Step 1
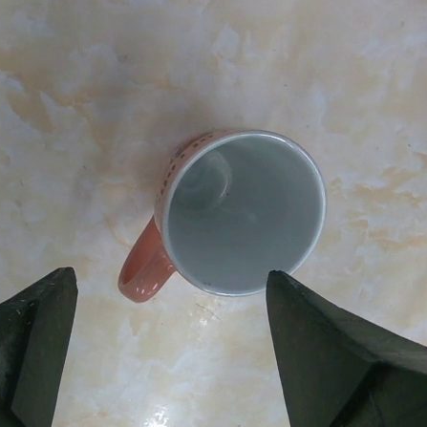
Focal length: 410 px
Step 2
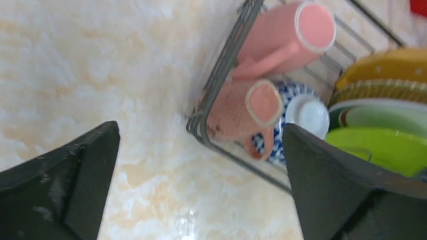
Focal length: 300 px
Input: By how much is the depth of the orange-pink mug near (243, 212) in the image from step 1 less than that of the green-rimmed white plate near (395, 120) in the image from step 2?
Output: 4.8 in
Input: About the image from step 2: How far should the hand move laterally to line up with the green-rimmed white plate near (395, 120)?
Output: right by 9.2 in
